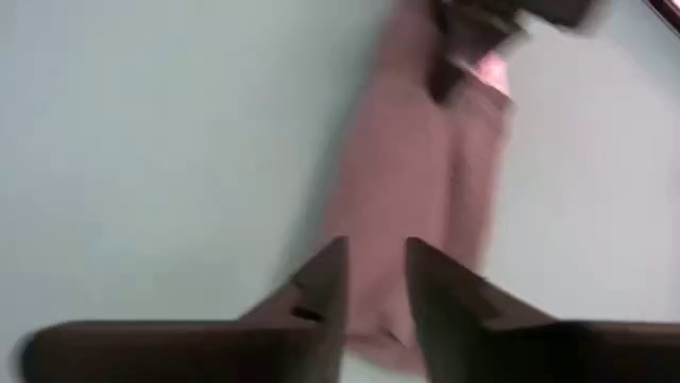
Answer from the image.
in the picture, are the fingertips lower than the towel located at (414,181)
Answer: yes
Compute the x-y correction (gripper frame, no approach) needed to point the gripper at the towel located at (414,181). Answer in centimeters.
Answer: right 4.2 / down 2.4
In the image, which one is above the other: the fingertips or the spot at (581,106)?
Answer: the spot at (581,106)
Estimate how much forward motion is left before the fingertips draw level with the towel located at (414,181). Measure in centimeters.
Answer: 14.2
